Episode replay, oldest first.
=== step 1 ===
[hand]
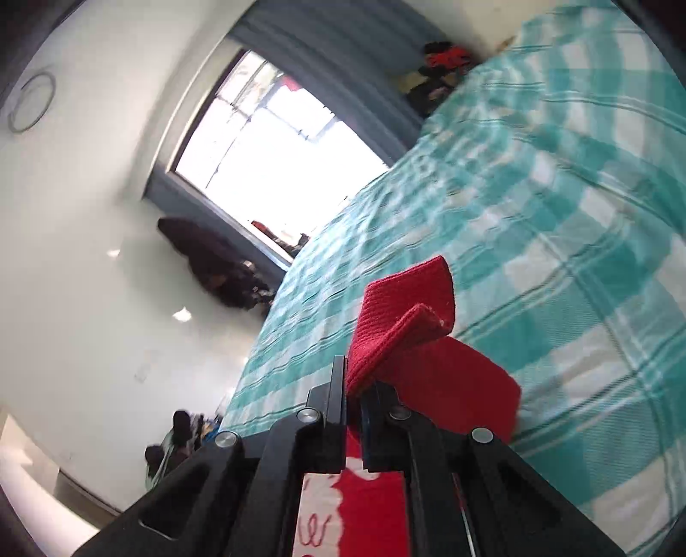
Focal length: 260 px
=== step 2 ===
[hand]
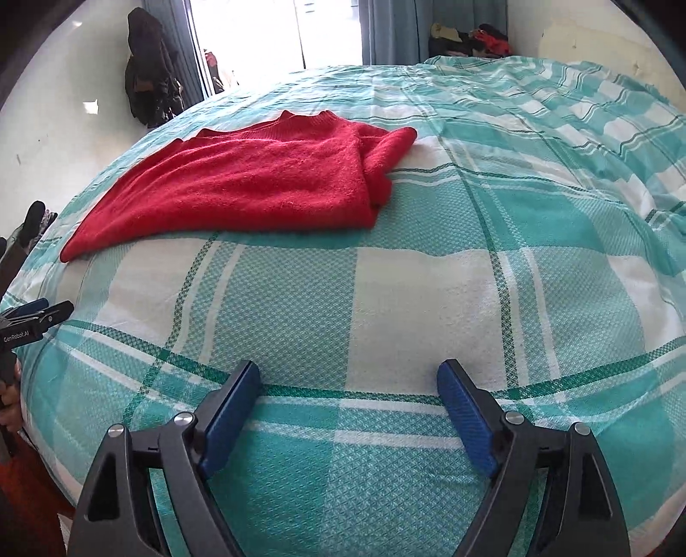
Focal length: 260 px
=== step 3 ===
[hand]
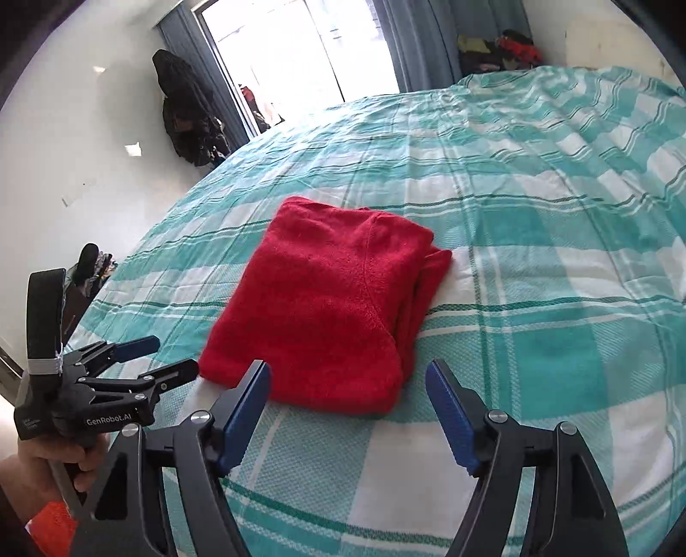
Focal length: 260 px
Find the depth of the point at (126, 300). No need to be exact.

17 in

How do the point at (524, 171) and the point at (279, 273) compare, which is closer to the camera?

the point at (279, 273)

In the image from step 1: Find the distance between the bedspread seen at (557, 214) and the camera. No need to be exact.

12 in

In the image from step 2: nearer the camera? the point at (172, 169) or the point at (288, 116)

the point at (172, 169)

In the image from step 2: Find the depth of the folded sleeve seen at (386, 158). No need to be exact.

7 in

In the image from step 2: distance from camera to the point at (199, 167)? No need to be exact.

8 in

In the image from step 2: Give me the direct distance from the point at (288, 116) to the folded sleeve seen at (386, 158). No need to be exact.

8 in

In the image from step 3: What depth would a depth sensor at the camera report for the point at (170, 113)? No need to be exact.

61 in

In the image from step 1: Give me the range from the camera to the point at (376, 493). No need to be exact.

10 in

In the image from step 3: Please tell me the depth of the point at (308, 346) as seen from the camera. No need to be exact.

7 in

